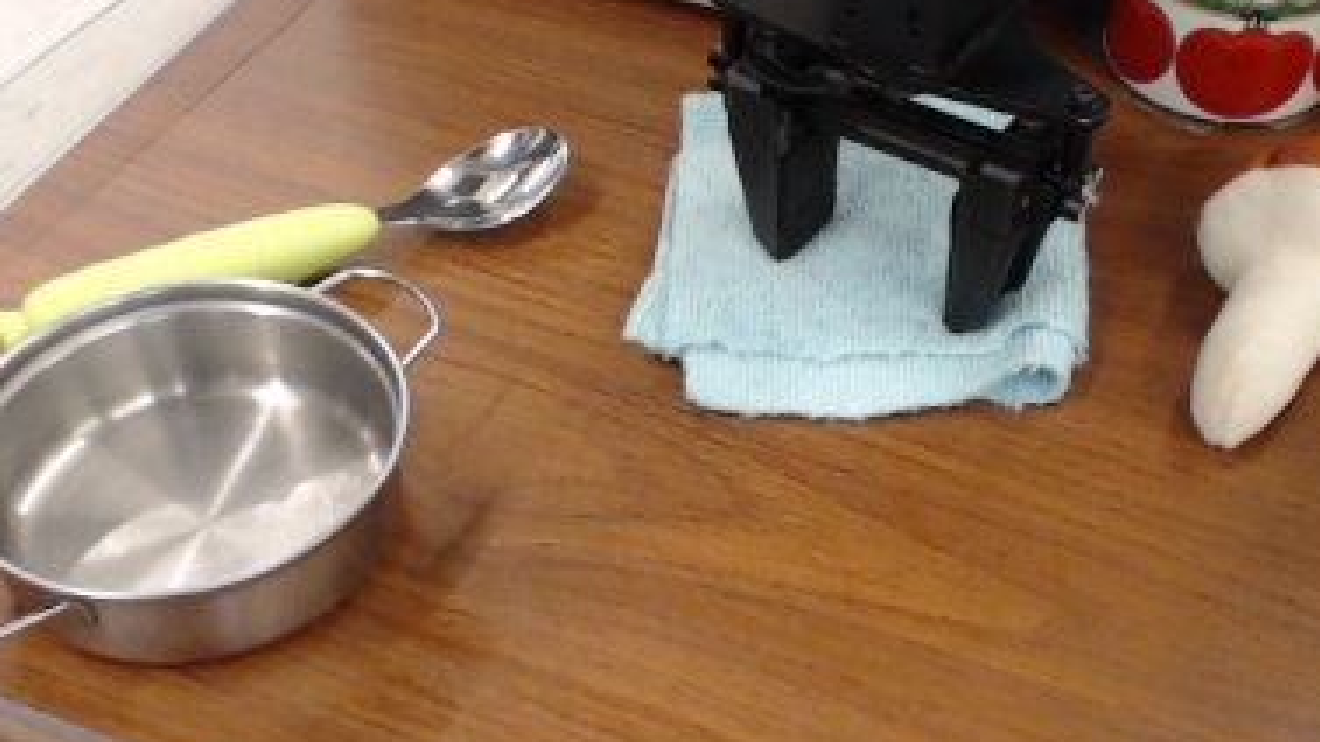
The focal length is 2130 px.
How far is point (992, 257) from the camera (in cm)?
49.4
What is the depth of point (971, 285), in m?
0.504
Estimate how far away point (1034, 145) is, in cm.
47.8
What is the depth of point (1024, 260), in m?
0.520
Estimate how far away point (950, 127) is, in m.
0.493
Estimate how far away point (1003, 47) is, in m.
0.485
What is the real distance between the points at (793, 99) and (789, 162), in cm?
1.8
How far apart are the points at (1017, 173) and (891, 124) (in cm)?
3.7
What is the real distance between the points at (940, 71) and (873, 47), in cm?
1.6
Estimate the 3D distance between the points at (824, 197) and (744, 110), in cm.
4.7
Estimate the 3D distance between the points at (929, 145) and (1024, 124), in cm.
2.4
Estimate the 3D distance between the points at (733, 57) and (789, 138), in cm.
2.4
